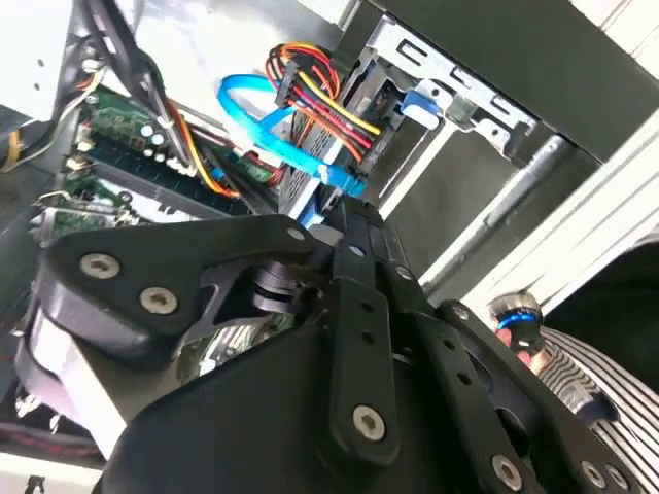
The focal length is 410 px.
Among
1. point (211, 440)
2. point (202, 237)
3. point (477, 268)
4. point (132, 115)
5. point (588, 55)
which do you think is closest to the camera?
point (211, 440)

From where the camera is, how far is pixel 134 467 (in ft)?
0.166

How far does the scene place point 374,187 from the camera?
206 mm

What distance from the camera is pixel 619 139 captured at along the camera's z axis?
17.4 centimetres

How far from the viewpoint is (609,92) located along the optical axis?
0.533 ft

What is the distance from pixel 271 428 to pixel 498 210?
0.563 feet

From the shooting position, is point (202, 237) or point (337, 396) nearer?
point (337, 396)

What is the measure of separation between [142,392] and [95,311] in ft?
0.050

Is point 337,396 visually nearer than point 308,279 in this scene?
Yes

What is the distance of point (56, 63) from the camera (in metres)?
0.153

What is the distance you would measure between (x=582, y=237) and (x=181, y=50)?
42.7 centimetres

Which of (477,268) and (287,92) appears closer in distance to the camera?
(287,92)

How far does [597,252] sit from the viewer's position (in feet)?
1.474

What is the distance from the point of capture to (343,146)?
0.655 feet

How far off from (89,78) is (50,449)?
0.921 ft

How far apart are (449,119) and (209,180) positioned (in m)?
0.183

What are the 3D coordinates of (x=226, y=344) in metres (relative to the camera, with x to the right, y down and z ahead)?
(-0.092, 0.090, 0.372)

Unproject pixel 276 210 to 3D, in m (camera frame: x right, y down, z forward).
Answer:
(-0.037, -0.025, 0.294)

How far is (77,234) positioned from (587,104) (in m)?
0.185

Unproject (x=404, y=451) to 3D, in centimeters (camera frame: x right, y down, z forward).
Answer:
(1.3, 3.5, 6.9)

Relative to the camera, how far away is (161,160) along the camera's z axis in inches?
12.63

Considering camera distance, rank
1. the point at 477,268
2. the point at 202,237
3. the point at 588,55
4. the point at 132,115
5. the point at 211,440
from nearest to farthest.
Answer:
the point at 211,440 < the point at 202,237 < the point at 588,55 < the point at 477,268 < the point at 132,115

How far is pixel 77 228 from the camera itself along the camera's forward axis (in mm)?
367
